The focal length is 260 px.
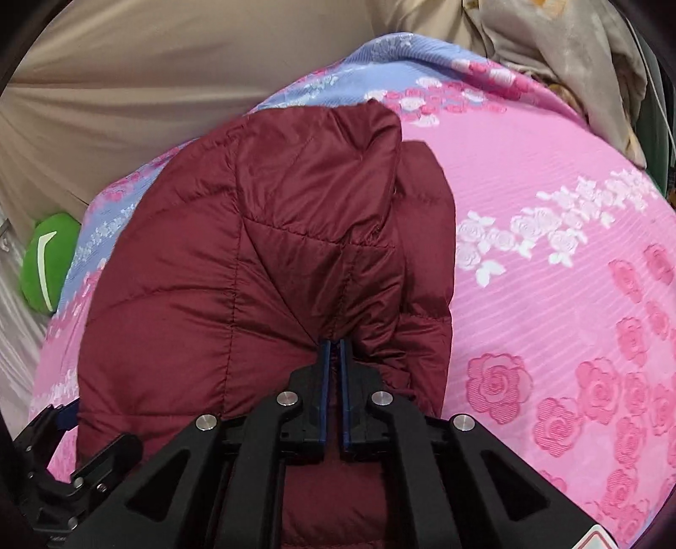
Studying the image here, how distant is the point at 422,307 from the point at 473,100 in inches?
14.50

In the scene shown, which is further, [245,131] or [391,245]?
[245,131]

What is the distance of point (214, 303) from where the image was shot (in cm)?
10.8

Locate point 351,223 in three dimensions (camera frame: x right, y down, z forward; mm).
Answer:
(5, -27, 112)

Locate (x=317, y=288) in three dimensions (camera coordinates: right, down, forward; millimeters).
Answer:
(-9, 2, 114)

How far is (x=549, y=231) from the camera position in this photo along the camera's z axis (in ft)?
0.482

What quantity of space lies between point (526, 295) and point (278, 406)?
14.7 cm

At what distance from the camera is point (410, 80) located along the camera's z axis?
1.077 ft

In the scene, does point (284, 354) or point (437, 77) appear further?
point (437, 77)

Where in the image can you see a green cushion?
(46, 262)

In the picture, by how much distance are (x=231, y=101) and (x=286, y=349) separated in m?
0.641

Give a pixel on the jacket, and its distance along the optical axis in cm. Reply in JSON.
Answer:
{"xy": [237, 270], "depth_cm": 11.4}

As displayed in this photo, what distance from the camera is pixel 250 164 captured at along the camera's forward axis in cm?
12.8

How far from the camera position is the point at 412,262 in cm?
11.8

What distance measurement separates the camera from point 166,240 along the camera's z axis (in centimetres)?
11.8

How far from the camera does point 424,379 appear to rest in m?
0.108

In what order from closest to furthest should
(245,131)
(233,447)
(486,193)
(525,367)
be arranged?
(233,447)
(525,367)
(245,131)
(486,193)

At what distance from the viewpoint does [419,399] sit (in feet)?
0.345

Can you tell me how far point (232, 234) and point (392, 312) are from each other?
0.084 metres
